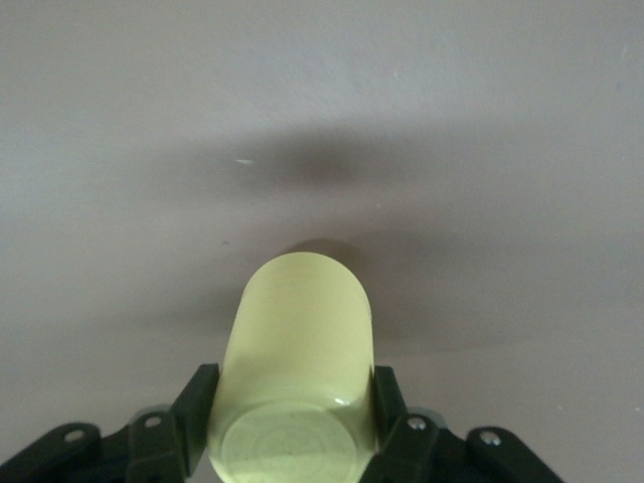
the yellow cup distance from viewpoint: 14.0 centimeters
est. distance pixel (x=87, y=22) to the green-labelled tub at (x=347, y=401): No green-labelled tub visible
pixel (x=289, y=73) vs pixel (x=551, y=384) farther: Pixel (x=551, y=384)
